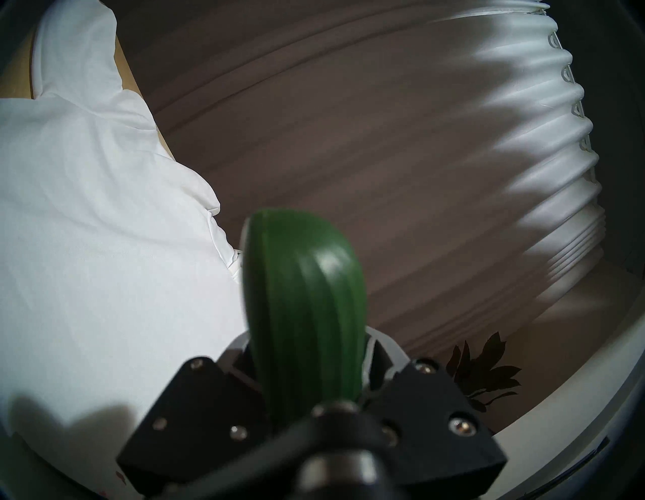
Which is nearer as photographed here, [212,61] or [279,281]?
[279,281]

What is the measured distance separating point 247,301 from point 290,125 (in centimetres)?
100.1

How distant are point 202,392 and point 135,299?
16.8 cm

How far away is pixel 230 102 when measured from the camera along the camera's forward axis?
869 millimetres

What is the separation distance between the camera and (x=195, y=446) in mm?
49

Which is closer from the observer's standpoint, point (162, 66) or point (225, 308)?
point (225, 308)

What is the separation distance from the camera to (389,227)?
1117mm

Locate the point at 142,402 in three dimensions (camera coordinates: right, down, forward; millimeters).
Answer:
(-124, 109, 147)

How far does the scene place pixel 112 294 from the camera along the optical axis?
16.5cm

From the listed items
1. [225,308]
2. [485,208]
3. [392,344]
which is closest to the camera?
[392,344]

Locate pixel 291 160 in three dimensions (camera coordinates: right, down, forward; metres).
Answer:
(-0.109, -0.354, 0.968)

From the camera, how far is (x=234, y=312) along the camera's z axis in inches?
13.54

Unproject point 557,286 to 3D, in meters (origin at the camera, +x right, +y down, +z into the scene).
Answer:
(1.621, 0.259, 1.394)

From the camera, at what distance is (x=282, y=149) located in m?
0.953

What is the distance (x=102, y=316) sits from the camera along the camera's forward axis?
0.148 m

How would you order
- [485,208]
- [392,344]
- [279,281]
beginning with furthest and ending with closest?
[485,208]
[392,344]
[279,281]

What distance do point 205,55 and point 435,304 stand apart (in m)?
1.521

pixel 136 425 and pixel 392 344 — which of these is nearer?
pixel 392 344

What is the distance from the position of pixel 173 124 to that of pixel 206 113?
0.442 ft

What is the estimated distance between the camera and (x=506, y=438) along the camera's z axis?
61.7cm

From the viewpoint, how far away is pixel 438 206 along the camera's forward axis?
1.121 meters

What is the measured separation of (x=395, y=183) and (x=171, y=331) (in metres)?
1.046

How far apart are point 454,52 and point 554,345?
6.060ft
